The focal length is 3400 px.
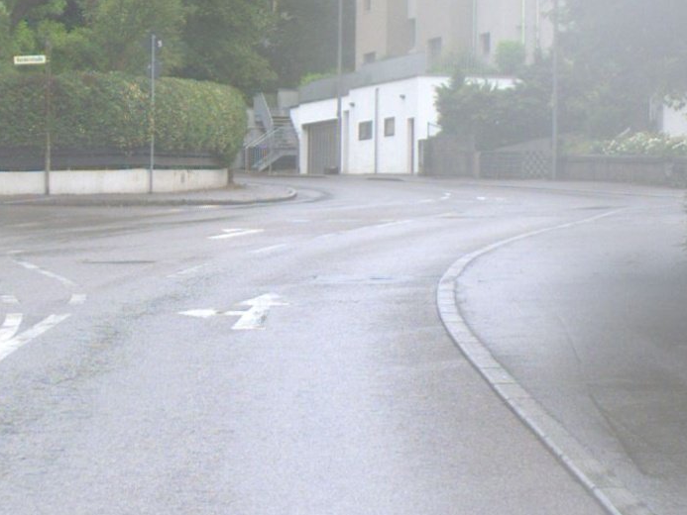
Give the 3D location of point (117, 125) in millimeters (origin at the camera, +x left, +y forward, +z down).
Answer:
(4430, 66426, -2565)

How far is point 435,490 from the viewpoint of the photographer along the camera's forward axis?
1401 cm

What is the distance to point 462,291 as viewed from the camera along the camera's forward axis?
2910cm

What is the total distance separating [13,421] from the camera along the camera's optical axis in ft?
54.4

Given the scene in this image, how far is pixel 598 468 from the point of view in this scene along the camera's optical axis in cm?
1437

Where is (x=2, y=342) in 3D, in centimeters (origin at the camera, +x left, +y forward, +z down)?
(225, 2241, 56)

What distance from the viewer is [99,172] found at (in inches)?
2608

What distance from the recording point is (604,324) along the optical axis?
2408 centimetres

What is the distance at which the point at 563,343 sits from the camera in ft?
72.0

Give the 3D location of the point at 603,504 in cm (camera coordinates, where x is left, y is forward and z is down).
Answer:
(-102, 1347, 97)

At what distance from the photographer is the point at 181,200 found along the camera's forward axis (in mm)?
64825

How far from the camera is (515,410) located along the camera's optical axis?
18.0 metres
